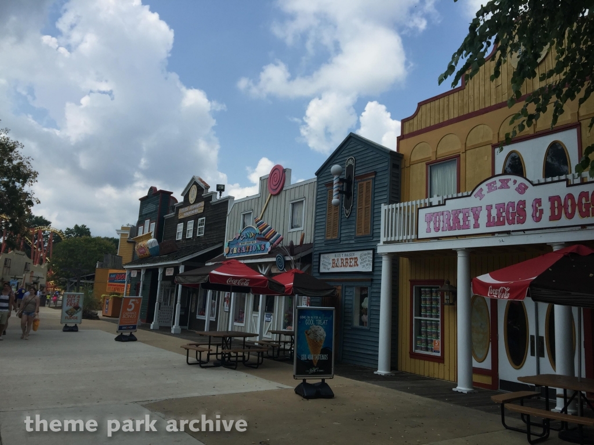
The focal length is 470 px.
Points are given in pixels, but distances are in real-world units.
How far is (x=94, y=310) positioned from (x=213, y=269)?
77.6 ft

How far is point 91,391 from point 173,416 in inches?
86.4

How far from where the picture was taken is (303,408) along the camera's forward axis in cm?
716

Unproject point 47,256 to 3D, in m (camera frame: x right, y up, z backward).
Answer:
(-41.90, -5.71, -78.81)

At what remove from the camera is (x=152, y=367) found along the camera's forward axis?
1058cm

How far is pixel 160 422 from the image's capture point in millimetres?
6023

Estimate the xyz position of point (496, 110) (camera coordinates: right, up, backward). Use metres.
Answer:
(4.49, 2.53, -10.55)

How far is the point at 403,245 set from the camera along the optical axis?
1077 cm

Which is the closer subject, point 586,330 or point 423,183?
point 586,330

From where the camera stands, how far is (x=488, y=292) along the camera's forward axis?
6.82 metres

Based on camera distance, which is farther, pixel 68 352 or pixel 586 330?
pixel 68 352

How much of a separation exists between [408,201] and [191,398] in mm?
6529

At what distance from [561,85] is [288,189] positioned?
1112 cm

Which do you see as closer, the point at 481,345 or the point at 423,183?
the point at 481,345

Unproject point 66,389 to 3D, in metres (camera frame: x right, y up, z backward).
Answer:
(-3.80, -2.76, -7.74)

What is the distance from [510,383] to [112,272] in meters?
33.8

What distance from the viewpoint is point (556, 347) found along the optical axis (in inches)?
304

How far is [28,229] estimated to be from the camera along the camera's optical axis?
1838 cm

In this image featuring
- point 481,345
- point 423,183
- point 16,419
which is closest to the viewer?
point 16,419

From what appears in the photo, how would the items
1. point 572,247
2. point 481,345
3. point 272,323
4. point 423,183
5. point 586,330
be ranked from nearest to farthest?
point 572,247 → point 586,330 → point 481,345 → point 423,183 → point 272,323

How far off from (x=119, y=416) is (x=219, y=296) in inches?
555

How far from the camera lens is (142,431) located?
562 cm

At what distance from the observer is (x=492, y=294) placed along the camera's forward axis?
22.1 ft
